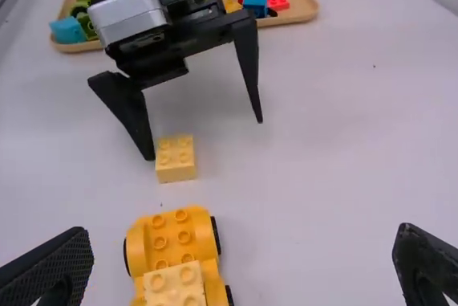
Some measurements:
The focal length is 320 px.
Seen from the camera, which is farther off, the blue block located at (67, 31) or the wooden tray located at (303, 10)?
the wooden tray

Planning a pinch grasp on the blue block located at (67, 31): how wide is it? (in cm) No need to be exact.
roughly 4cm

